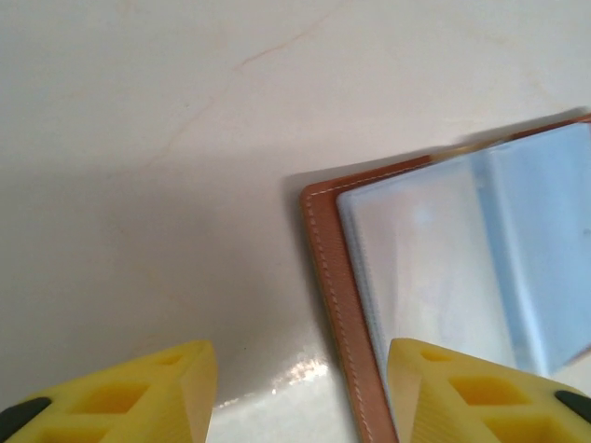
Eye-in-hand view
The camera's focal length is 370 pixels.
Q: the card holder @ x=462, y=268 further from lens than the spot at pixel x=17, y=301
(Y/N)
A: Y
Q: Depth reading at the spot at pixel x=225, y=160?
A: 4.7 inches
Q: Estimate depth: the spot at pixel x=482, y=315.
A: 5.6 inches
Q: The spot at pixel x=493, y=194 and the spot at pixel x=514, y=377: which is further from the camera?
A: the spot at pixel x=493, y=194
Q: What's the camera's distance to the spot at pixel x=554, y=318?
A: 6.2 inches
